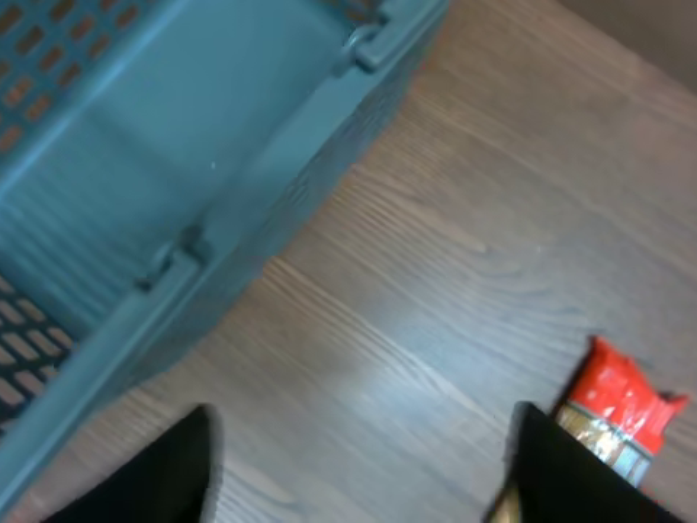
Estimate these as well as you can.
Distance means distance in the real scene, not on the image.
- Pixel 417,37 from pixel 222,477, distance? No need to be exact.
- 383 millimeters or so.
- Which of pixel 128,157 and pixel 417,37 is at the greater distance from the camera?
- Pixel 128,157 is further.
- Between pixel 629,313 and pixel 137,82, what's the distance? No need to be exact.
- Estimated: 499 millimeters.
